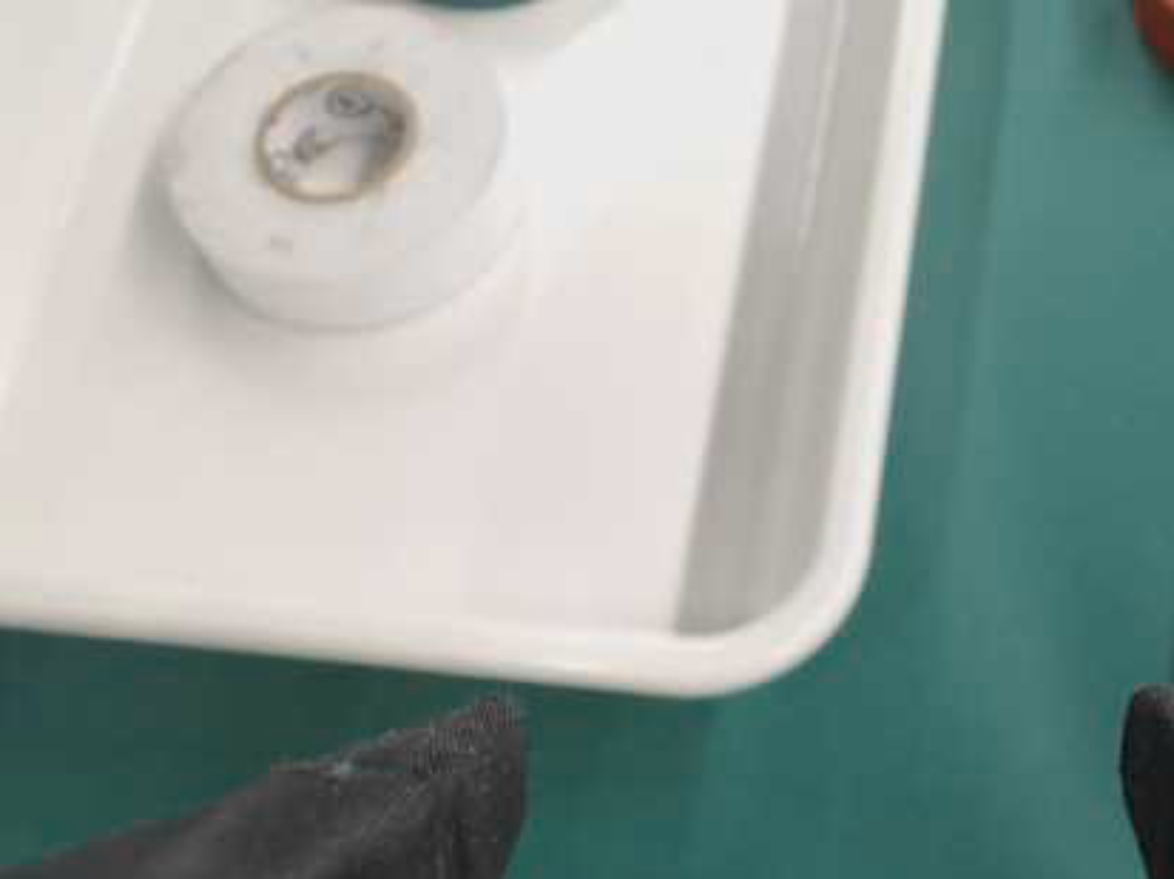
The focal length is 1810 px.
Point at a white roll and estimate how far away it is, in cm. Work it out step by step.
Position in the image: (339, 157)
Endpoints: (185, 224), (506, 117)
Apparent size = √((506 - 185)² + (224 - 117)²) = 338 px
Physical size ≈ 7.2 cm
Depth = focal length × physical size / apparent size = 1810 × 7.2 / 338 = 38.6 cm
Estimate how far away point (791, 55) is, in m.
0.426
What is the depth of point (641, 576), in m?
0.373
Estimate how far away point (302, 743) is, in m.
0.362
